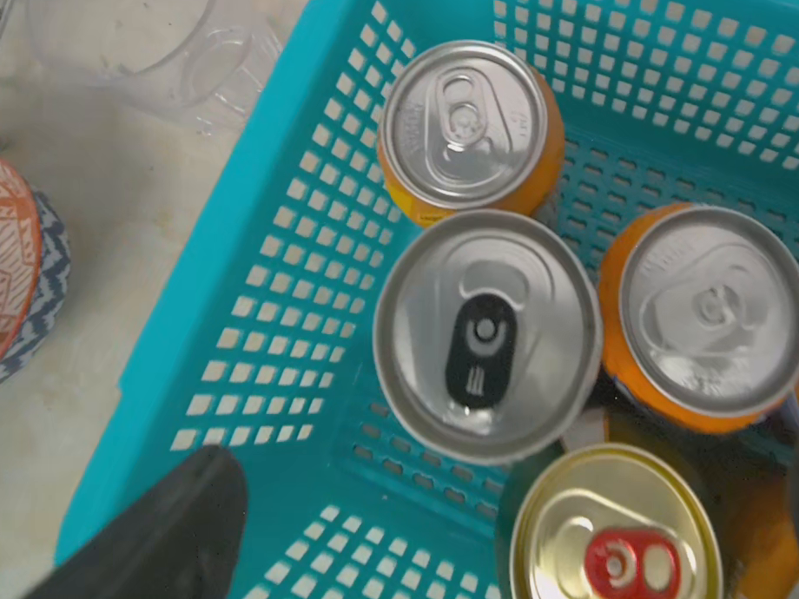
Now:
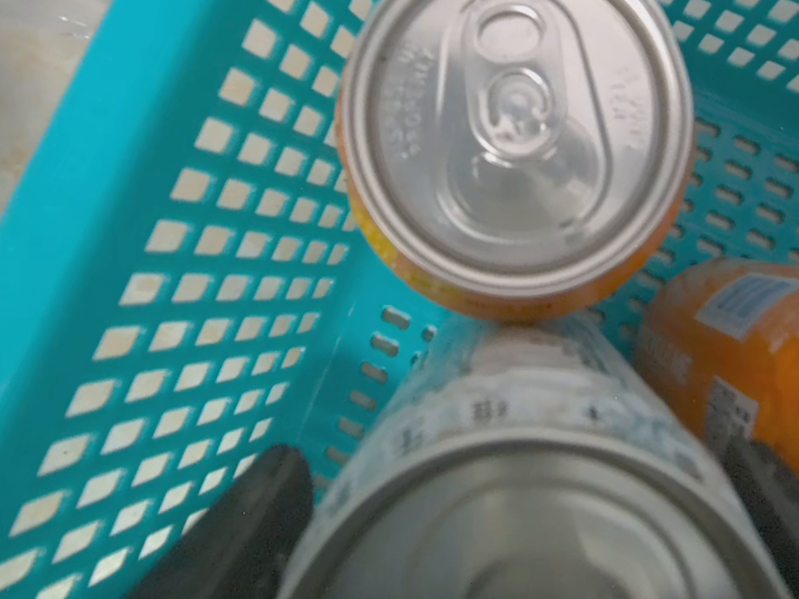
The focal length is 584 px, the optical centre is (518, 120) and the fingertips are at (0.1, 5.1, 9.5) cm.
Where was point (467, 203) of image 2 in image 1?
[443, 170]
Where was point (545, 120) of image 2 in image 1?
[478, 126]
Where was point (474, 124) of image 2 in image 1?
[443, 132]
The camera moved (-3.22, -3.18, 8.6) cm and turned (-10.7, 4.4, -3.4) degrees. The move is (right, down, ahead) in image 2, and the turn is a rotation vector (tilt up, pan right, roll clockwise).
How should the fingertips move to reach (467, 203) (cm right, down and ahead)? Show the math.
Same point in image 1: (443, 170)
Lens distortion: small
Corrected for the turn = (443, 170) rotated by (10.7, -4.4, 3.4) degrees = (397, 55)
Disparity in y = 55 - 203 = -148 px
Pixels from centre = 55 - 120 = -65 px
Depth = (focal length · move down - pixels from centre · move ahead) / disparity = (584 · (-3.18) - (-65) · 8.6) / (-148) = (-1857.12 - (-559)) / (-148) = -1298.12 / (-148) = 8.8 cm
Right of the camera = (x - centre x) · depth / focal length = (467 - 518) · 8.8 / 584 = -0.8 cm
Down from the camera = (y - centre y) · depth / focal length = (203 - 120) · 8.8 / 584 = 1.3 cm
Offset = (right, down, depth) - fingertips = (-0.8, 1.3, 8.8) - (0.1, 5.1, 9.5) = (-0.9, -3.8, -0.7) cm
Is that point where the fingertips would close? no
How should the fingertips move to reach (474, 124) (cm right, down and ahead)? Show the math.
Same point in image 1: (443, 132)
Lens distortion: small
Corrected for the turn = (443, 132) rotated by (10.7, -4.4, 3.4) degrees = (398, 15)
Disparity in y = 15 - 124 = -109 px
Pixels from centre = 15 - 120 = -105 px
Depth = (focal length · move down - pixels from centre · move ahead) / disparity = (584 · (-3.18) - (-105) · 8.6) / (-109) = (-1857.12 - (-903)) / (-109) = -954.12 / (-109) = 8.8 cm
Right of the camera = (x - centre x) · depth / focal length = (474 - 518) · 8.8 / 584 = -0.7 cm
Down from the camera = (y - centre y) · depth / focal length = (124 - 120) · 8.8 / 584 = 0.1 cm
Offset = (right, down, depth) - fingertips = (-0.7, 0.1, 8.8) - (0.1, 5.1, 9.5) = (-0.8, -5.0, -0.7) cm
Is that point where the fingertips would close? no
